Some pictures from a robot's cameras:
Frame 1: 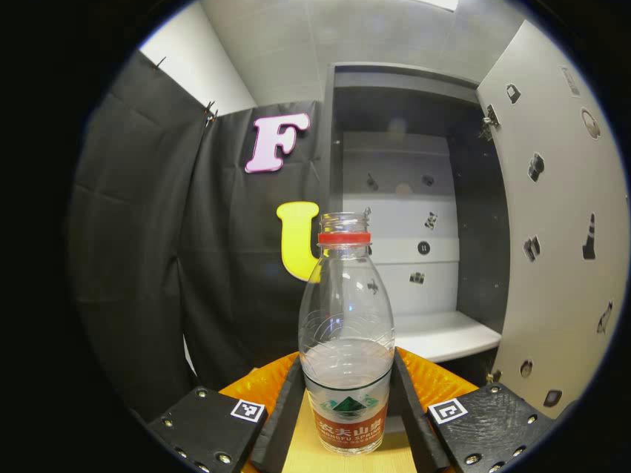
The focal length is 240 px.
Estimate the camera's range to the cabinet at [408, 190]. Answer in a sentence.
Seen from the camera, the cabinet at [408, 190] lies at a depth of 63.4 cm.
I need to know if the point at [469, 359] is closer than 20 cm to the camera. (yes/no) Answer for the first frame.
no
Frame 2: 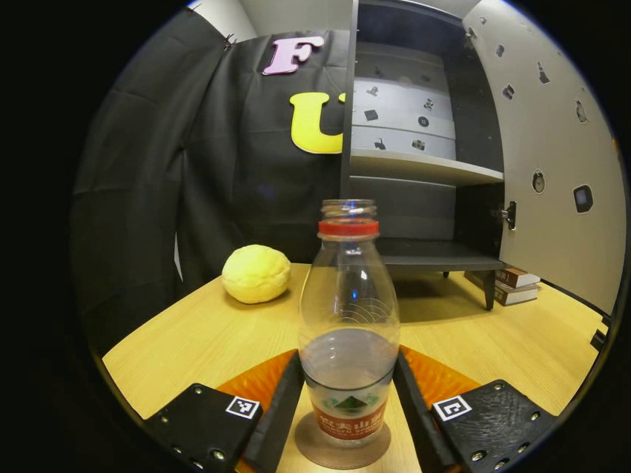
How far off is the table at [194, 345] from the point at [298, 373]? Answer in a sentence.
The point at [298, 373] and the table at [194, 345] sit about 32.1 cm from each other.
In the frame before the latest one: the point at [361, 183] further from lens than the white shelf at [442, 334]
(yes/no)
yes
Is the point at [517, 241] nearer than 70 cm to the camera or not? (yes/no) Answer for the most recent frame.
yes
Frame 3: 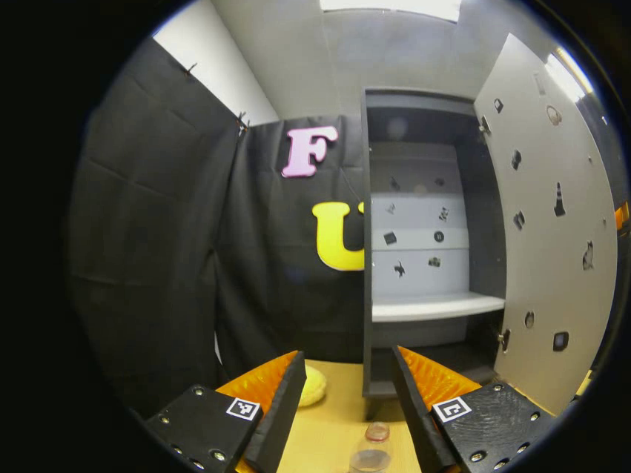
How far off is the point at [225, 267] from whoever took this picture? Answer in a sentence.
The range from the camera to the point at [225, 267] is 121.2 cm.
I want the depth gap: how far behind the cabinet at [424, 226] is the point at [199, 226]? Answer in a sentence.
Seen from the camera, the point at [199, 226] lies further off than the cabinet at [424, 226] by about 45.2 cm.
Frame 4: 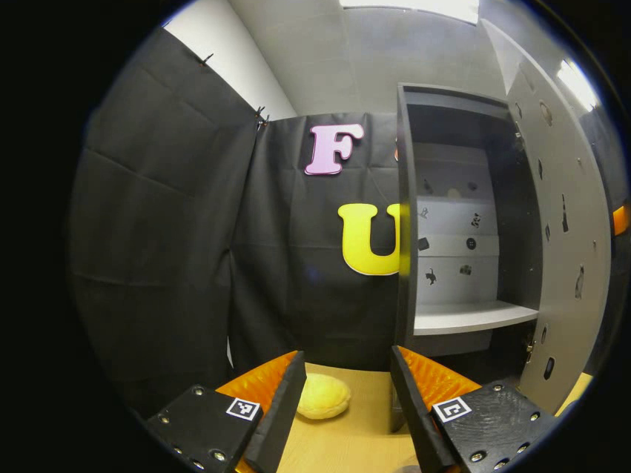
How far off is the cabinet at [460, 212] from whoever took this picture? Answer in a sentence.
Seen from the camera, the cabinet at [460, 212] lies at a depth of 65.9 cm.
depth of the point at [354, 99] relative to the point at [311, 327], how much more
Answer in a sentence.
Measured from the camera, the point at [354, 99] sits behind the point at [311, 327] by 178.2 cm.
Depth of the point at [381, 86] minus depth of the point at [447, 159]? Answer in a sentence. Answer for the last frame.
From the camera, the point at [381, 86] is more distant than the point at [447, 159] by 166.2 cm.
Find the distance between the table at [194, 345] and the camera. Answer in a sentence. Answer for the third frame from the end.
The distance from the camera to the table at [194, 345] is 33.8 cm.
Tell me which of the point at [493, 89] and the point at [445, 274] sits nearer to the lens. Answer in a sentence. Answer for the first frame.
Comparing the point at [493, 89] and the point at [445, 274], the smaller distance from the camera belongs to the point at [493, 89].
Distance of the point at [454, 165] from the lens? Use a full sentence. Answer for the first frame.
The camera's distance to the point at [454, 165] comes out to 59.6 cm.
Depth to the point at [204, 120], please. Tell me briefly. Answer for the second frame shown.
The depth at the point at [204, 120] is 95.1 cm.
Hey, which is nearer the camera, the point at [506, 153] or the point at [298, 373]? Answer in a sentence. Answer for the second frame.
Between the point at [506, 153] and the point at [298, 373], the one more in the foreground is the point at [298, 373].
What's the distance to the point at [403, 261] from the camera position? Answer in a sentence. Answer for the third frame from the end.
Along the camera's viewing axis, the point at [403, 261] is 41.4 cm out.
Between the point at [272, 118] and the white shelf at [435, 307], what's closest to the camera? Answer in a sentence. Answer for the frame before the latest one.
Between the point at [272, 118] and the white shelf at [435, 307], the lens is nearest to the white shelf at [435, 307].
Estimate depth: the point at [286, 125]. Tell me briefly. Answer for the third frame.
The point at [286, 125] is at a depth of 134.6 cm.
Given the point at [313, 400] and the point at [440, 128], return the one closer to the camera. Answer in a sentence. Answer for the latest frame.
Of the point at [440, 128] and the point at [313, 400], the one nearer the lens is the point at [313, 400].
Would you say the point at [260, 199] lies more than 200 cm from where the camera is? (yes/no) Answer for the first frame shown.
no
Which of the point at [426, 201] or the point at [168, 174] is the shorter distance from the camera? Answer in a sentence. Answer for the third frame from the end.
In the comparison between the point at [426, 201] and the point at [168, 174], the closer to the camera is the point at [426, 201].
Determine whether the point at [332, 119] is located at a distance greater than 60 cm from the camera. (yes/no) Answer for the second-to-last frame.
yes
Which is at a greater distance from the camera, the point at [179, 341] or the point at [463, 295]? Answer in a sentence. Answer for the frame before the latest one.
Given the point at [179, 341] and the point at [463, 295], the farther one from the lens is the point at [179, 341].
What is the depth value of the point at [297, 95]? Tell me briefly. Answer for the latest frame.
The point at [297, 95] is at a depth of 288.2 cm.
